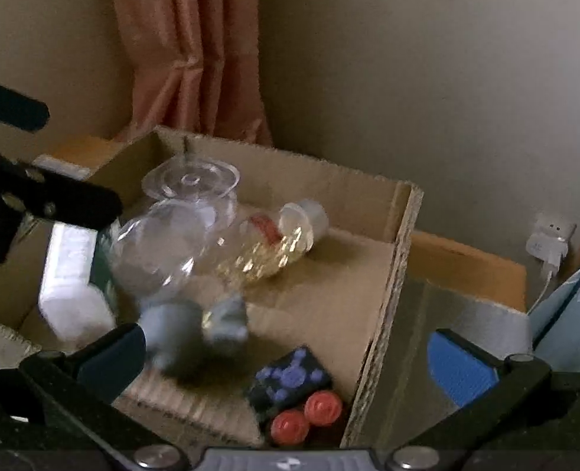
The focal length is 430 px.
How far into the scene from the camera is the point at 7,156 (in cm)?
60.9

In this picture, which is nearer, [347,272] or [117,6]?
[347,272]

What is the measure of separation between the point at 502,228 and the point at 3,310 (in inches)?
35.59

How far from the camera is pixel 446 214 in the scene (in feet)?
3.052

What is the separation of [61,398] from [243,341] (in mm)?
174

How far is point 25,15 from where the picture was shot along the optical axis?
0.523m

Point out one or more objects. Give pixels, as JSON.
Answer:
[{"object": "clear round container", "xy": [191, 182]}, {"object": "cardboard box", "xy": [385, 248]}, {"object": "clear empty jar", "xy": [155, 248]}]

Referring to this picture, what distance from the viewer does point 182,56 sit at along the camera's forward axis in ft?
2.155

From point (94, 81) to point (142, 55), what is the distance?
104mm

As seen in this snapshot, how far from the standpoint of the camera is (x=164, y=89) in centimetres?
68.9

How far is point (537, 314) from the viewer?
703 mm

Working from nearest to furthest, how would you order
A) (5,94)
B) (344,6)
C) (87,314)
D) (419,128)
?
(5,94) → (87,314) → (344,6) → (419,128)

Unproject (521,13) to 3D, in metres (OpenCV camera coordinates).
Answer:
(0.408, -0.388, 0.626)

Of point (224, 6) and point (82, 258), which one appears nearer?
point (82, 258)

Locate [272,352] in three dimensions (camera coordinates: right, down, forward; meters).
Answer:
(-0.012, 0.080, 0.293)

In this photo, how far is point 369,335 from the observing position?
0.306 metres

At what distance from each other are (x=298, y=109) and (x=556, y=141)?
1.849 feet

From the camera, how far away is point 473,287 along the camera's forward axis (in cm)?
36.4
